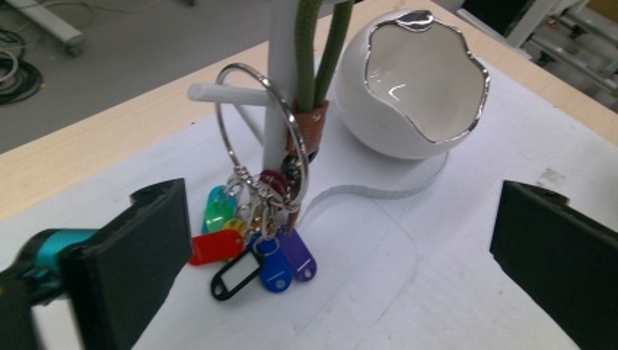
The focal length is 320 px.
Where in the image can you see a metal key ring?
[229,143]

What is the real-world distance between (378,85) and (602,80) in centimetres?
199.8

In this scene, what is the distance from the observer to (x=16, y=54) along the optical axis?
3.715ft

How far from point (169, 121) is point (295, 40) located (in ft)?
0.811

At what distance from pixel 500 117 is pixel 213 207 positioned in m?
0.365

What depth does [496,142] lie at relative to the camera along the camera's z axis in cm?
37.1

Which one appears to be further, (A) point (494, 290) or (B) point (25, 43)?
(B) point (25, 43)

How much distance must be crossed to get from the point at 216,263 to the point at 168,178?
0.287 feet

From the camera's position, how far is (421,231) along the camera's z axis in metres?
0.288

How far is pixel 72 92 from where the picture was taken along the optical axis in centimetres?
109.4

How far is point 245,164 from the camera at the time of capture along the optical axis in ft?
0.963

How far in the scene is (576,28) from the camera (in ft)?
6.616

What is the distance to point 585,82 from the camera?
1683 mm

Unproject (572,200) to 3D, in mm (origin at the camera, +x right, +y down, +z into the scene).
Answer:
(286, 28, 341)

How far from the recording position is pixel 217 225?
241mm

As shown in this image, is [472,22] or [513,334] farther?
[472,22]

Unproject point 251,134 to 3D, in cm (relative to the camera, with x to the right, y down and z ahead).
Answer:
(-5.7, -4.0, 31.3)

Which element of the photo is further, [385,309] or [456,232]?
[456,232]
